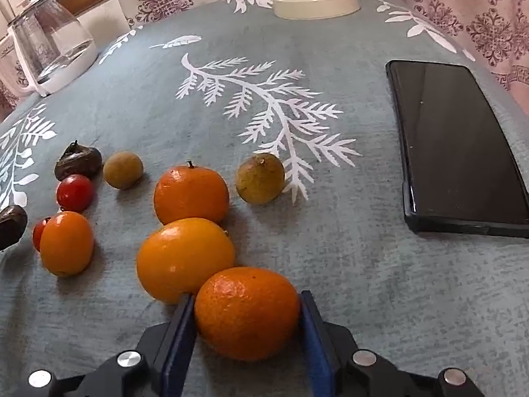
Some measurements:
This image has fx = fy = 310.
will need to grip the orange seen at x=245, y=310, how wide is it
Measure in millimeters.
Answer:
Something like 37 mm.
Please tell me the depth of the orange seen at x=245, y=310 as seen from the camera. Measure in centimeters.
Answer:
Its depth is about 9.9 cm.
